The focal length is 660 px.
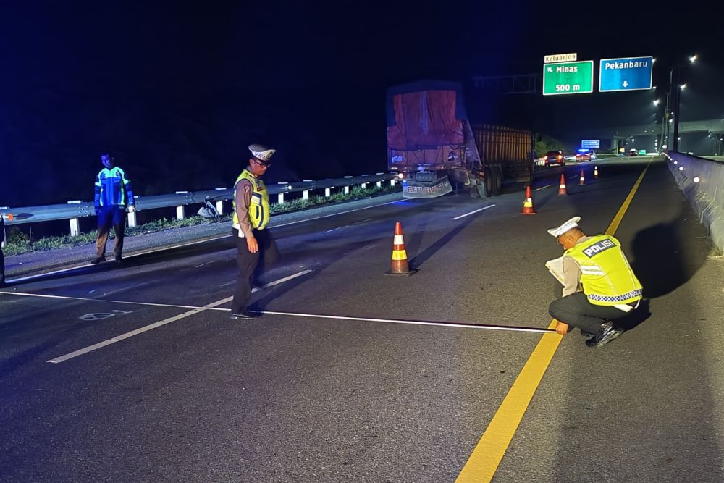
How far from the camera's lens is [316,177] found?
123ft

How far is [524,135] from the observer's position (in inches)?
1176

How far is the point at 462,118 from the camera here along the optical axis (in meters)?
21.3

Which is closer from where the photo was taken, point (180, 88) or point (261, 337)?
point (261, 337)

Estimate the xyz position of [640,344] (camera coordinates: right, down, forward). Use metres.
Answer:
(2.40, 0.88, 5.69)

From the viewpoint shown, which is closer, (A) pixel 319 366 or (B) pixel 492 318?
(A) pixel 319 366

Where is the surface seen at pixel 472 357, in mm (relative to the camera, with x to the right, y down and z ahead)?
(915, 961, 5480)

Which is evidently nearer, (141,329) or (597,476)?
(597,476)

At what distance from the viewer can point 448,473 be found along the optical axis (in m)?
3.55

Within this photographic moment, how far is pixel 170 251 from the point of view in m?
12.5

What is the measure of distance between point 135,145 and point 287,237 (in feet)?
58.5

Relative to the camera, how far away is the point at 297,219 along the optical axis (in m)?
17.7

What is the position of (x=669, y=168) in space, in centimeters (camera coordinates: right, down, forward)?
(1861, -443, 4003)

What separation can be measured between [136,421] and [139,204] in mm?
11987

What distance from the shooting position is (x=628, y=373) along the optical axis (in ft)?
16.4

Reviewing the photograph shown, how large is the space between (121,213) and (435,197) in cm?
1389

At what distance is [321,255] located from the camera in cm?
1128

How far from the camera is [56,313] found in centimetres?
757

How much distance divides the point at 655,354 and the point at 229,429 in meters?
3.47

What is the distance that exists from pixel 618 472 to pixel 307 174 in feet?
114

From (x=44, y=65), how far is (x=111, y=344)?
113ft

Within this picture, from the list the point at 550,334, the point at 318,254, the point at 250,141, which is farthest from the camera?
the point at 250,141

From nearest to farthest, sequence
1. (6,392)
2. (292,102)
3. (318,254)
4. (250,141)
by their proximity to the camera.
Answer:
(6,392), (318,254), (250,141), (292,102)
